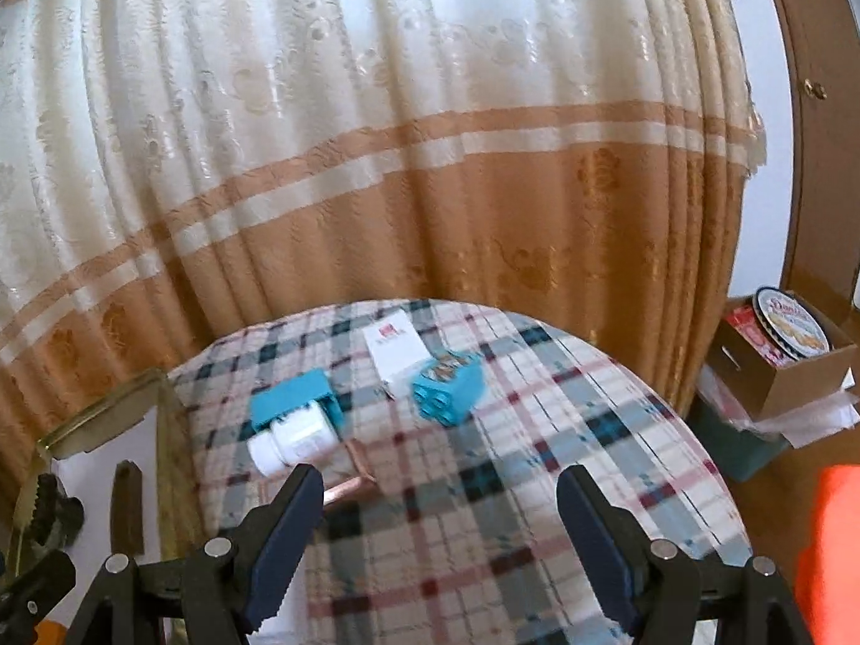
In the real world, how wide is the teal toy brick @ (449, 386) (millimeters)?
42 mm
